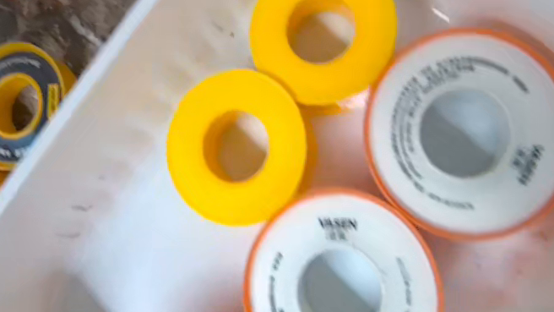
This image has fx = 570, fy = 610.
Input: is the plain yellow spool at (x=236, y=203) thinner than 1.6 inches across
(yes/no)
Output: No
